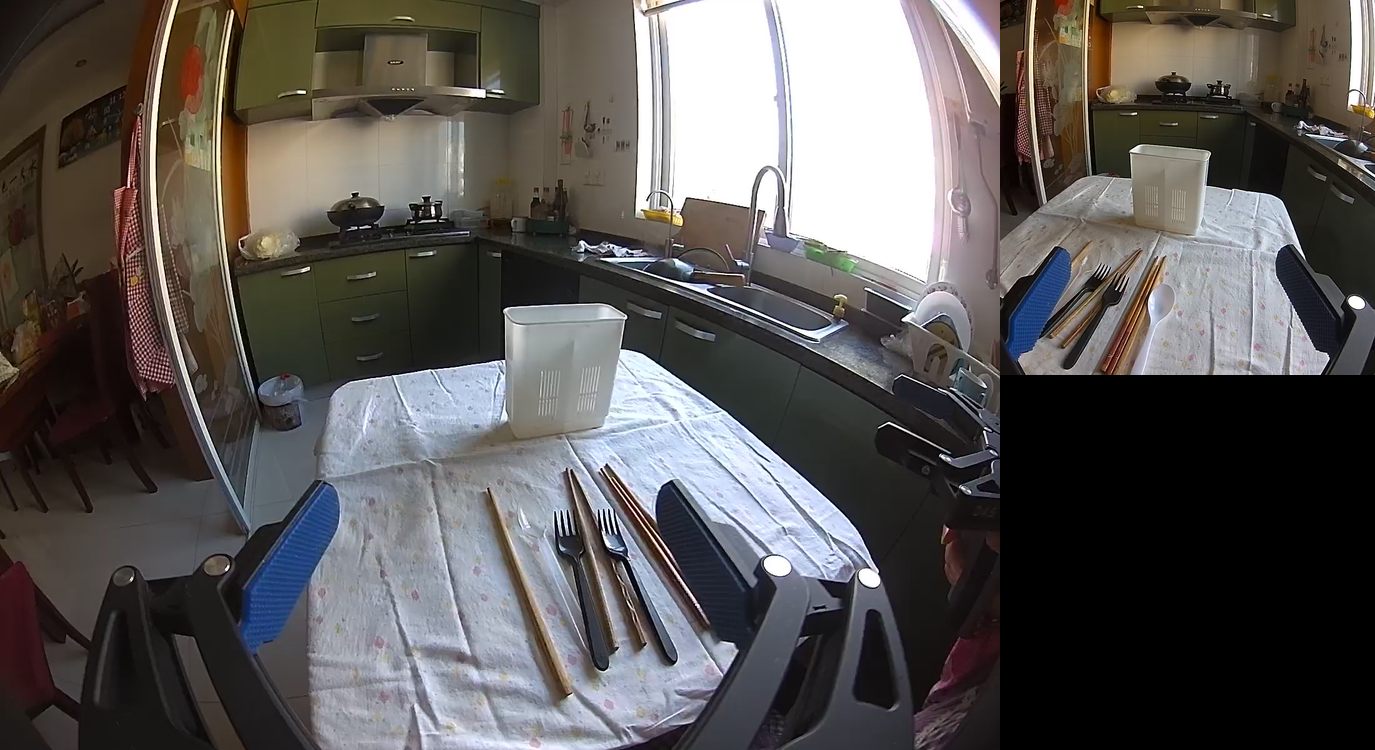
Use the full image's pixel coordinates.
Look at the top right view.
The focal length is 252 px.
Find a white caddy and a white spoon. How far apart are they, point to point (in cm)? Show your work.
White caddy: at (1169, 189), depth ~ 46.1 cm
White spoon: at (1151, 332), depth ~ 27.3 cm
Gap in the image plane ~ 17.4 cm
Depth gap = 46.1 - 27.3 = 18.8 cm
Distance = sqrt(gap in the image plane**2 + depth gap**2) = sqrt(17.4**2 + 18.8**2) = 25.6 cm
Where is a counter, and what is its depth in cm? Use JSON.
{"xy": [1366, 191], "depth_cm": 53.4}
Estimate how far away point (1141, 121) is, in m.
2.005
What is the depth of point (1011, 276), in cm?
33.8
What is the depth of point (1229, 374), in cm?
22.1
